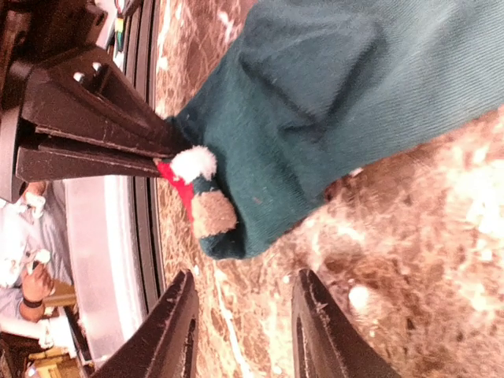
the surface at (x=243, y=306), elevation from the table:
0 cm
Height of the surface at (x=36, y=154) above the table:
8 cm
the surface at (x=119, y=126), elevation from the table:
5 cm
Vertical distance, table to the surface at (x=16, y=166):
9 cm
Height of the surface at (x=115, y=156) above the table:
5 cm
